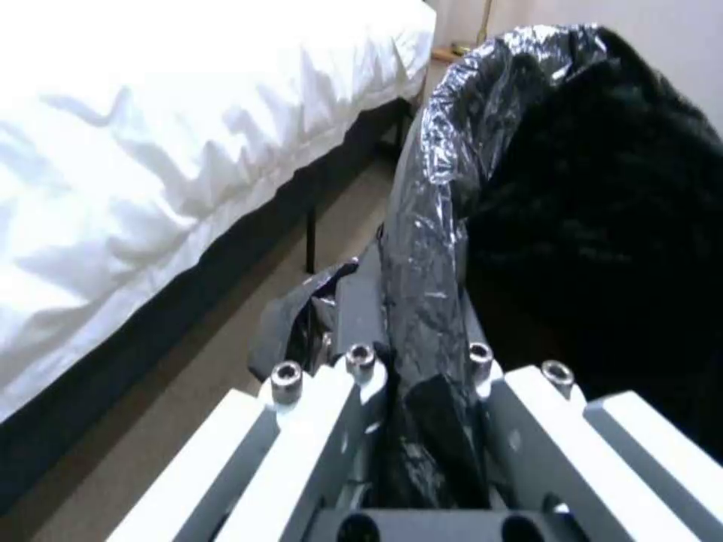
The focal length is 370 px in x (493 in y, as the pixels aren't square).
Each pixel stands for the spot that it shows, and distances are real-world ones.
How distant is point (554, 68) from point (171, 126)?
1.371ft

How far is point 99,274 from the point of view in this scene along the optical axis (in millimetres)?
366

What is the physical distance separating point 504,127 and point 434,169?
0.039 m

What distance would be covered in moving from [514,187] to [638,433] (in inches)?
4.66

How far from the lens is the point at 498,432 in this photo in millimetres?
88

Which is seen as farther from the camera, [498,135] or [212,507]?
[498,135]

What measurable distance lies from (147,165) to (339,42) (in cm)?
52.4

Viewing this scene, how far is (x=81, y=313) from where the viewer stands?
35.6 centimetres

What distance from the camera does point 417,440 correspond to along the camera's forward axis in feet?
0.295

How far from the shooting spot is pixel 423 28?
1.184m

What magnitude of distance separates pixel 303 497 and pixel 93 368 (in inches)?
19.27

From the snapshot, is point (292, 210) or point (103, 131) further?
point (292, 210)

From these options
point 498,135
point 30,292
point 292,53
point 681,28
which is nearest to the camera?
point 498,135

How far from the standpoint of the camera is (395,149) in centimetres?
187.4

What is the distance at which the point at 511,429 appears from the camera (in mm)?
82

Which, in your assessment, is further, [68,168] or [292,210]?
[292,210]

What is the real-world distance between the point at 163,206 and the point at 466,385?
1.422 ft

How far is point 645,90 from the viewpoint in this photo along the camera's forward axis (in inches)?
5.67

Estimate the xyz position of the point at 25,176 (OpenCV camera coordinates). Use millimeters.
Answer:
(-282, -57, 308)

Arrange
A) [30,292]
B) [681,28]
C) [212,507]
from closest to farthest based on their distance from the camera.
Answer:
[212,507] < [30,292] < [681,28]

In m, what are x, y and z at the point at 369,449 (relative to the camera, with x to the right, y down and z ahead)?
(0.002, 0.035, 0.093)

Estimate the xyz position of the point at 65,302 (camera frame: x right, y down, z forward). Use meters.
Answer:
(-0.273, 0.026, 0.338)

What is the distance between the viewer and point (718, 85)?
138.8 centimetres
